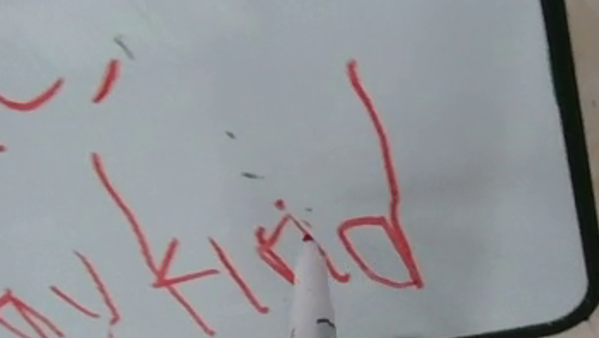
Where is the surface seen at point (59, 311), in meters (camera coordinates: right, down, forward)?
(-0.083, 0.050, 0.259)

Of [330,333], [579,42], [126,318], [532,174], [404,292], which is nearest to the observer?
[330,333]

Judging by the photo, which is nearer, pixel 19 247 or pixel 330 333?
pixel 330 333

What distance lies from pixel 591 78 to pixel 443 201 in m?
0.117

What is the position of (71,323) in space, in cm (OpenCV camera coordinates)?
(-8.0, 5.5, 26.1)

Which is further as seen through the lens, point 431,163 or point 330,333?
point 431,163

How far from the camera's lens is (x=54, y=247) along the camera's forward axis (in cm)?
24.3

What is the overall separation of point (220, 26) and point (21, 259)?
112 millimetres

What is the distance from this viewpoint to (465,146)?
20.1 cm

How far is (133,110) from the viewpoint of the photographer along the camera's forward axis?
21.1 centimetres

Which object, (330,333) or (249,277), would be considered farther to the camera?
(249,277)

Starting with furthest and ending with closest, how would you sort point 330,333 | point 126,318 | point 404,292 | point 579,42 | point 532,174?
point 579,42, point 126,318, point 404,292, point 532,174, point 330,333

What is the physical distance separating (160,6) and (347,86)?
0.051 metres

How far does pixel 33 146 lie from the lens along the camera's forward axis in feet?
0.731

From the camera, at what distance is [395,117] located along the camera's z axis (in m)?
0.200

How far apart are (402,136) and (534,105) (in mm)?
35

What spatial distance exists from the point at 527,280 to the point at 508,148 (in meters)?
0.048

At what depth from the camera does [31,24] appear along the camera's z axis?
20.2 centimetres

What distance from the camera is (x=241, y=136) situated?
8.27 inches

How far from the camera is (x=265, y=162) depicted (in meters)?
0.214

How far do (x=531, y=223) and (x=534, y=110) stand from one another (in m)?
0.036

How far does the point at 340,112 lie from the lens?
0.202 metres

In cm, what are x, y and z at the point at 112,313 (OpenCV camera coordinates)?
(-6.4, 5.0, 25.5)
